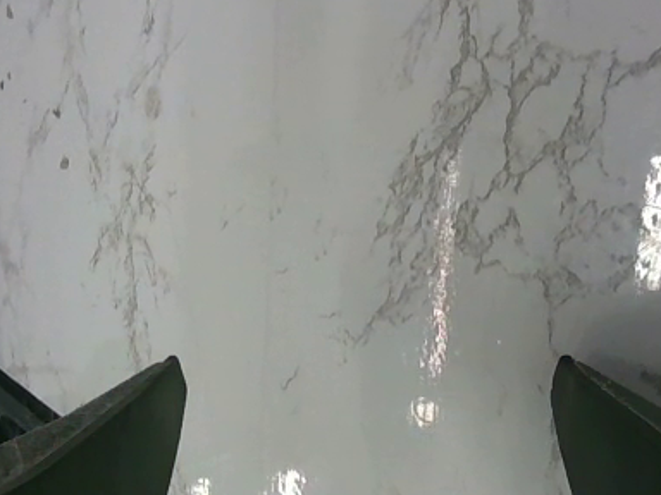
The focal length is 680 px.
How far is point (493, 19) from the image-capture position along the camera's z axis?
6.23 inches

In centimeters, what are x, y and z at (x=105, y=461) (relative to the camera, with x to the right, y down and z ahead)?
(-3.6, 3.4, 10.7)

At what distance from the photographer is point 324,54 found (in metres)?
0.20

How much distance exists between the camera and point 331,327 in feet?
0.68

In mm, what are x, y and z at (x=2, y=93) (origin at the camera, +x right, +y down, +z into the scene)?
(-189, -88, 405)

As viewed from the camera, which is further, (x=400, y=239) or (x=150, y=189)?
(x=150, y=189)

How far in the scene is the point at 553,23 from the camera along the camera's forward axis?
147mm

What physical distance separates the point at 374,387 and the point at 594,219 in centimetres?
8.3

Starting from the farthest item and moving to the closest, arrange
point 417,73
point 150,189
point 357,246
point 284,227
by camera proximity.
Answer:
point 150,189, point 284,227, point 357,246, point 417,73

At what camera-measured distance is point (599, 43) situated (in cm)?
13.9

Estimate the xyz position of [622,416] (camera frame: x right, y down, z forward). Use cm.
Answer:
(4.8, 2.8, 10.5)

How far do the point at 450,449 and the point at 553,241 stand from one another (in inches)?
2.50

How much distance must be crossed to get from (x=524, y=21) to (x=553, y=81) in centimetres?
1.6

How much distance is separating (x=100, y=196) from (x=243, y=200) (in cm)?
11.2

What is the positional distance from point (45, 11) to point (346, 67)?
0.22 meters

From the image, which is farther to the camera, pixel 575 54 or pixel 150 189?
pixel 150 189

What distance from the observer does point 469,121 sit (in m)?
0.17

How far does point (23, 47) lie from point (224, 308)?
21.9 centimetres

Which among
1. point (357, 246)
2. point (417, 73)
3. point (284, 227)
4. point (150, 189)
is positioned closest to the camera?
point (417, 73)

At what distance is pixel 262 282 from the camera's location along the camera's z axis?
231 millimetres

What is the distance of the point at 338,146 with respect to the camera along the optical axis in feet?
0.66

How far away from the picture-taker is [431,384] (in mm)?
179

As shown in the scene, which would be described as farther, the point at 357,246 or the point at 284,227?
the point at 284,227
